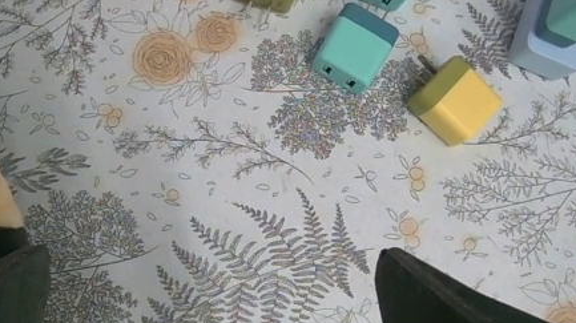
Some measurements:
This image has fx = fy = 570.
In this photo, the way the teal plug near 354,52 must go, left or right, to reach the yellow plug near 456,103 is right.
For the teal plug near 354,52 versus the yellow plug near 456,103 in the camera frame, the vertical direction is up.
